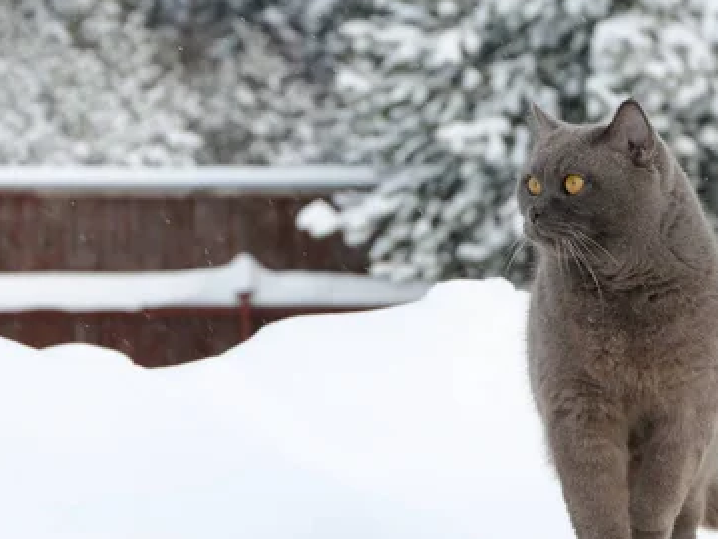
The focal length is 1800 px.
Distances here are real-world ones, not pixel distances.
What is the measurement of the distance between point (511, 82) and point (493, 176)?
30.8 inches

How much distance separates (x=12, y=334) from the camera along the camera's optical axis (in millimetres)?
17059

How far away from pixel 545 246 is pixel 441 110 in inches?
405

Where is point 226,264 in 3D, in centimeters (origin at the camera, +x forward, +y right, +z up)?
(1735, -128, 5)

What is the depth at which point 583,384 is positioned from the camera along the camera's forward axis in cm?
392

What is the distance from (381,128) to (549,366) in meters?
11.1

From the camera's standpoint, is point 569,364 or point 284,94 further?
point 284,94

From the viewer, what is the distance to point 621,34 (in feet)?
42.5

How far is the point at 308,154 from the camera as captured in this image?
30333mm

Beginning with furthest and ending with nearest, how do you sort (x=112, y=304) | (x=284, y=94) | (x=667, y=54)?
(x=284, y=94) > (x=112, y=304) > (x=667, y=54)

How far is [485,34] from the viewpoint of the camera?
45.9ft

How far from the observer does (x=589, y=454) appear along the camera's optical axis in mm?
3916

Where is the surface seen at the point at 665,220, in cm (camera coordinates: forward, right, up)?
(397, 68, 11)

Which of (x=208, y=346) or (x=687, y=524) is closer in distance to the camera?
(x=687, y=524)

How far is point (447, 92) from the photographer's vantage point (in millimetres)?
14063

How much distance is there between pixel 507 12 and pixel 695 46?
1456mm

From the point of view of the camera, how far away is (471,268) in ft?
46.9

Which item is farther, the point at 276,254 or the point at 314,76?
the point at 314,76

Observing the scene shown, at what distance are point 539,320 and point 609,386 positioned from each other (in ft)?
0.97

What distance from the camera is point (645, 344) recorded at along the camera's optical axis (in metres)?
3.88

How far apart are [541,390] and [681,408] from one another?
33 cm

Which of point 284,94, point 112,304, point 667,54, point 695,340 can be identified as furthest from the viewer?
point 284,94

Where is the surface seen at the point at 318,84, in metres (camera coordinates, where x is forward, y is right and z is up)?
(32.96, -0.75, 3.39)
